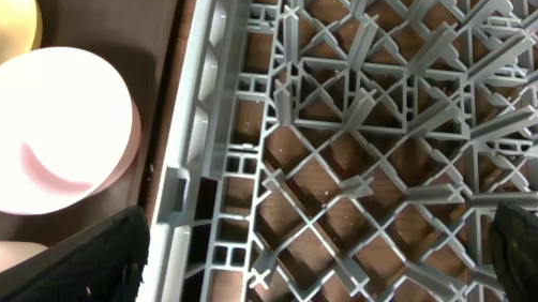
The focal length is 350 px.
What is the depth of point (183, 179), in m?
0.21
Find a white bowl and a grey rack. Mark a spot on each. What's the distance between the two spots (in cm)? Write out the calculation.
White bowl: pixel (60, 140), depth ~ 28.3 cm
Grey rack: pixel (403, 77), depth ~ 30.0 cm
Gap across the image ~ 29.0 cm
Depth gap = 30.0 - 28.3 = 1.7 cm
Total distance = sqrt(gap across the image**2 + depth gap**2) = sqrt(29.0**2 + 1.7**2) = 29.0 cm
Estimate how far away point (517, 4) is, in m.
0.33
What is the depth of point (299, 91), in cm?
29.3
